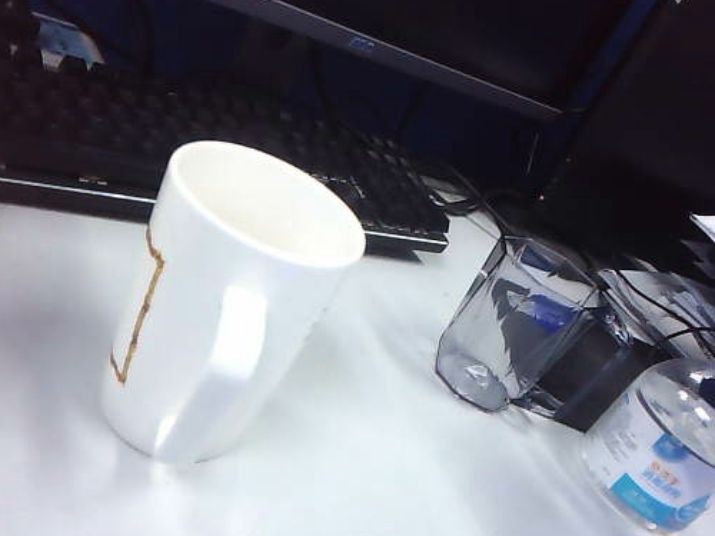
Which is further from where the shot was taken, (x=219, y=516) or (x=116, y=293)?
(x=116, y=293)

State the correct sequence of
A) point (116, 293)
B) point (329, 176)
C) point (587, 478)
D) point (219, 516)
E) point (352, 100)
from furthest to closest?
point (352, 100), point (329, 176), point (587, 478), point (116, 293), point (219, 516)

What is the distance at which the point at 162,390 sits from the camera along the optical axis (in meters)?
0.261

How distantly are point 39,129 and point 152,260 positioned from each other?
195 millimetres

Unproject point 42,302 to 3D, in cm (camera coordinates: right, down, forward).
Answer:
(-15.8, 1.7, 33.0)

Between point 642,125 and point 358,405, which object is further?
point 642,125

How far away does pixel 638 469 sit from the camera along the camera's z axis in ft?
1.297

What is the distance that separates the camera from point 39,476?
0.254 meters

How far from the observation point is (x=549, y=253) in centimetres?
41.5

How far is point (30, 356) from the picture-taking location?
0.300 m

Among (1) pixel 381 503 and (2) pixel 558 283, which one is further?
(2) pixel 558 283

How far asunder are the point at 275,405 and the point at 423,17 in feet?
1.145

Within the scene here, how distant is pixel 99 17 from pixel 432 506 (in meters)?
0.471

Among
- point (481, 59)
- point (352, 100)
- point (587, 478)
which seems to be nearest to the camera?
point (587, 478)

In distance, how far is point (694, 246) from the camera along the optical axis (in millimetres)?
702

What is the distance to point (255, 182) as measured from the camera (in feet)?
0.948

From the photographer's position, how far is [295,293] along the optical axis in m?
0.242

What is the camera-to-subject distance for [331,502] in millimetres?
311

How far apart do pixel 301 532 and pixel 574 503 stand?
0.198 metres

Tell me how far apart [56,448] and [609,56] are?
2.170ft

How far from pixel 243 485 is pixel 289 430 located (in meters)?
0.047

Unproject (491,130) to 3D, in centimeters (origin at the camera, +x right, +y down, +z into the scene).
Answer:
(16.1, -16.6, 78.7)

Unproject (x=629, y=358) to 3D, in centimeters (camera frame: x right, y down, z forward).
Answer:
(18.1, 6.0, 42.7)
